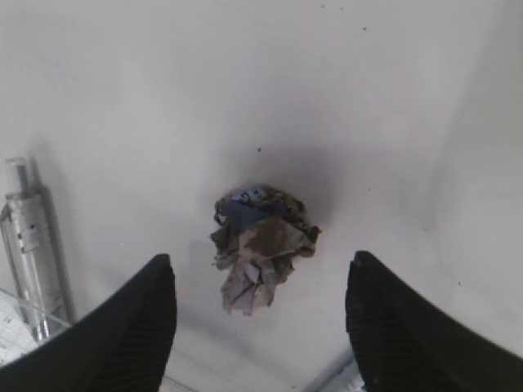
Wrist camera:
Compute the depth of the crumpled paper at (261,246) in camera coordinates. Give it in cm. No need to be exact. Number only. Answer: 12
